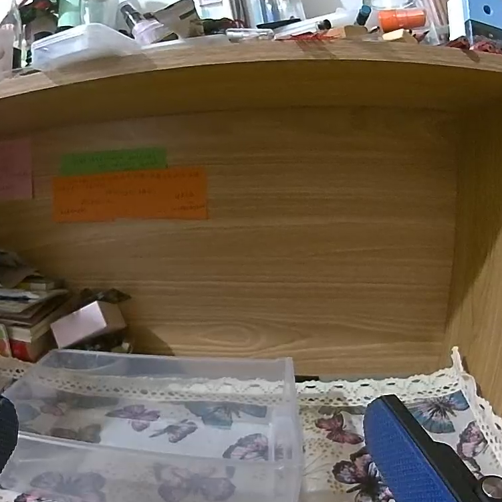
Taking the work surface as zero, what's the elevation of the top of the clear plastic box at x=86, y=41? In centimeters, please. The top of the clear plastic box at x=86, y=41 is 35.6 centimetres above the work surface.
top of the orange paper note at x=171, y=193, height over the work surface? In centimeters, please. The top of the orange paper note at x=171, y=193 is 24.1 centimetres above the work surface.
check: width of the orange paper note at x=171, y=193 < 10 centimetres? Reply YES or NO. YES
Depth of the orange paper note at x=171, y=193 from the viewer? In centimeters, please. Relative to the camera, the orange paper note at x=171, y=193 sits at a depth of 49.8 centimetres.
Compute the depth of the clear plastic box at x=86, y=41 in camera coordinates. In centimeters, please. The distance from the camera to the clear plastic box at x=86, y=41 is 23.8 centimetres.
